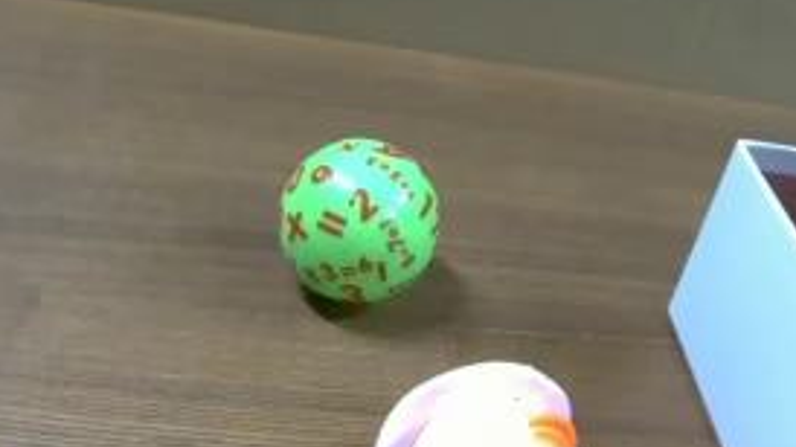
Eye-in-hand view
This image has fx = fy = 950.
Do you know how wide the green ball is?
2.4 in.
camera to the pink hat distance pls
11.7 in.
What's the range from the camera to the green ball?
13.9 in.
